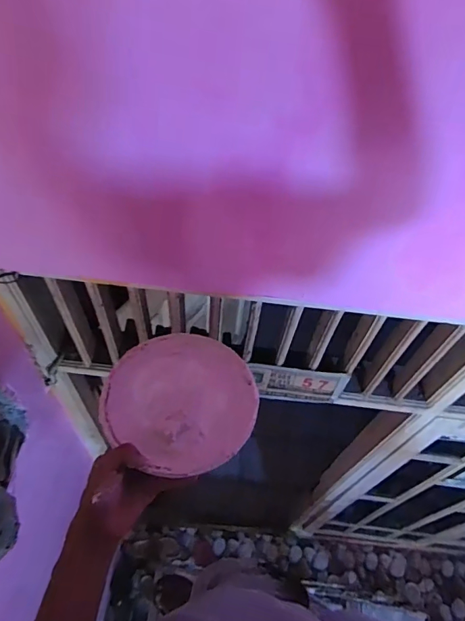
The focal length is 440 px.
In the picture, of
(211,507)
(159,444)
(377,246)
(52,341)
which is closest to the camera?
(159,444)

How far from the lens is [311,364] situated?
0.89 m

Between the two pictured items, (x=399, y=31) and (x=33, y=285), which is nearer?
(x=399, y=31)

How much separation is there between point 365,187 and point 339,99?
10.6 centimetres

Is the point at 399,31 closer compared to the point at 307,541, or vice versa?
the point at 399,31

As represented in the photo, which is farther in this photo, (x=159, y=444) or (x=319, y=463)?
(x=319, y=463)

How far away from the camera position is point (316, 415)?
2471mm

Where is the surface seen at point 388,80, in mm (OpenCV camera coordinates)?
(136, -201, 387)

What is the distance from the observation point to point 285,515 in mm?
2494

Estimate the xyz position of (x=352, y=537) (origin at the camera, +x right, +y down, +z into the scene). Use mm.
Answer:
(604, 1141, 2233)

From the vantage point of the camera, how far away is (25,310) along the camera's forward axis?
83.4 centimetres

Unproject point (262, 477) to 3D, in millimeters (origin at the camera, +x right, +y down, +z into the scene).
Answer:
(174, 965, 2560)

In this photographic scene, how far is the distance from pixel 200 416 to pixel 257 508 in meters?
2.27

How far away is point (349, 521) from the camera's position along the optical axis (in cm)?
214.5

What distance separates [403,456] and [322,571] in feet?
5.20

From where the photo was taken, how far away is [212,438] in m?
0.51

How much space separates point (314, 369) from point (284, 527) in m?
1.94

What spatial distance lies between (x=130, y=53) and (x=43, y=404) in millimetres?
892

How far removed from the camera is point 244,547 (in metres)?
2.50

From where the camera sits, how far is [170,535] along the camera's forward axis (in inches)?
97.59

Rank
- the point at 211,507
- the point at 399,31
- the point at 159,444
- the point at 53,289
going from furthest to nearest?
the point at 211,507 > the point at 53,289 > the point at 159,444 > the point at 399,31

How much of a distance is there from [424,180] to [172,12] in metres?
0.29

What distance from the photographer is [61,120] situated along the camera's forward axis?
1.524 ft
